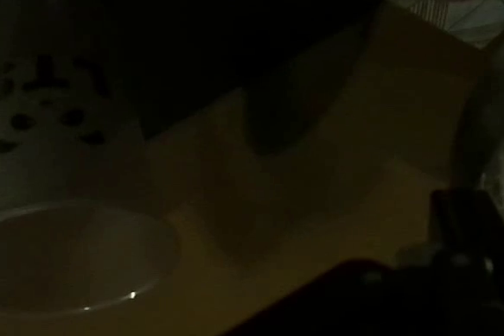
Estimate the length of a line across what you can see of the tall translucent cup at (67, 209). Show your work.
Real size ≈ 16.3 cm
Opposite edges: (45, 312), (108, 20)
Apparent size = sqrt((108 - 45)^2 + (312 - 20)^2) = 299 px
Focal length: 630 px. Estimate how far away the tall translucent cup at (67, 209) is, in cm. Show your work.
Depth = focal length * real size / apparent size = 630 * 16.3 / 299 = 34.3 cm
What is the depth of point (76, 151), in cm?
26.6
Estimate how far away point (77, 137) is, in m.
0.272
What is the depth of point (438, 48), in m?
0.415
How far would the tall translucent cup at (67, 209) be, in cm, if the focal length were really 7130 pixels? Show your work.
Depth = focal length * real size / apparent size = 7130 * 16.3 / 299 = 388.7 cm
